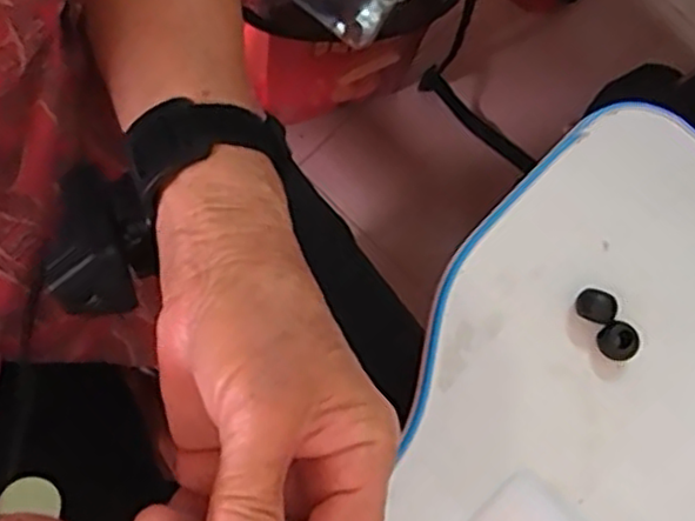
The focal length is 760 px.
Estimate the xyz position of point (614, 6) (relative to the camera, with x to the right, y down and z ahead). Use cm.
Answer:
(41.2, -39.5, 117.5)

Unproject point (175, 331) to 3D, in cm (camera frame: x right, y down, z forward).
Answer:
(-6.1, 2.4, 26.6)

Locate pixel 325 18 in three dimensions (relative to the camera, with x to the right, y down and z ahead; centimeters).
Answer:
(-2.2, -23.2, 71.1)

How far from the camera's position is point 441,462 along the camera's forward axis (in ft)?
1.117

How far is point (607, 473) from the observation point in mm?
349

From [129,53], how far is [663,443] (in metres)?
0.294

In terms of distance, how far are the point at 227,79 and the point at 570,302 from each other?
0.190 meters

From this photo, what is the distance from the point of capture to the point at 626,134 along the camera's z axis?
1.267 ft

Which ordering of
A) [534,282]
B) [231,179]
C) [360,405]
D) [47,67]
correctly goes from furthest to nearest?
[534,282]
[47,67]
[231,179]
[360,405]

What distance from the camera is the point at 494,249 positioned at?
0.364 m

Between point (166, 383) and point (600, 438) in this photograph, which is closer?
point (166, 383)

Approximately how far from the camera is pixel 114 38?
32.2cm

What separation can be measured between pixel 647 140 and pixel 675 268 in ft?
0.215

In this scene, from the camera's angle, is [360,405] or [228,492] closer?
[228,492]

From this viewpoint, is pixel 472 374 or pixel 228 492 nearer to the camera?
pixel 228 492

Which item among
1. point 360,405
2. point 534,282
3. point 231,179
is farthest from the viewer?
point 534,282

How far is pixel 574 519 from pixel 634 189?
157 mm

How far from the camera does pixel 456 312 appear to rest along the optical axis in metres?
0.355

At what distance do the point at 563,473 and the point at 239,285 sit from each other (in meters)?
0.183

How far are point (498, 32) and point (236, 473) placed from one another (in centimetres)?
105.2

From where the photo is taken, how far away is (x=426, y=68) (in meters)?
1.052

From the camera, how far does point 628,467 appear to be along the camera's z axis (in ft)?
1.152

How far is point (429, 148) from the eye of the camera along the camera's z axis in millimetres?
1078
